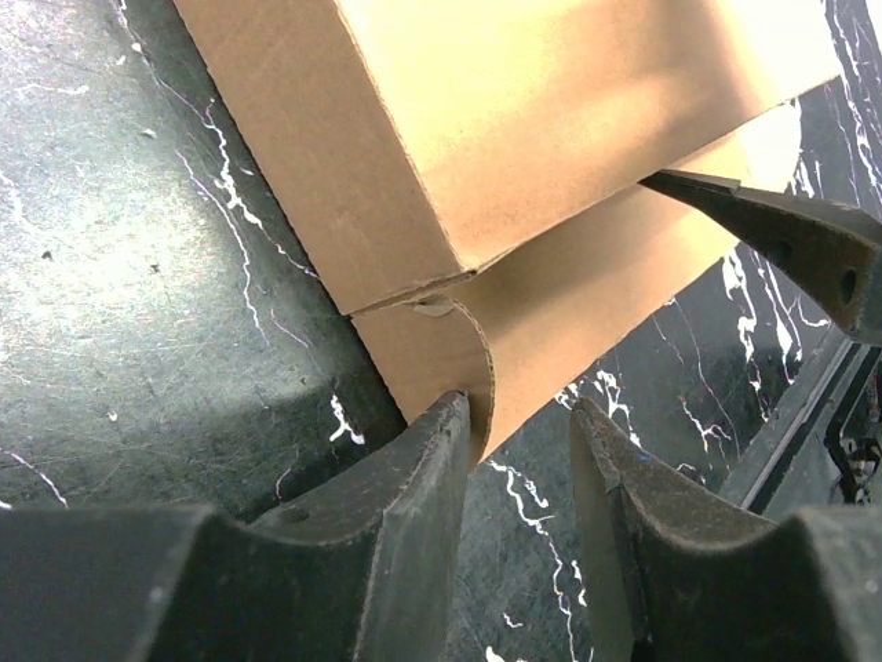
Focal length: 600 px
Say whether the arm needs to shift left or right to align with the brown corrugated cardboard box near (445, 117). left
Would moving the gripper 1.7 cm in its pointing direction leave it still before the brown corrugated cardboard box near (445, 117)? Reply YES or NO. YES
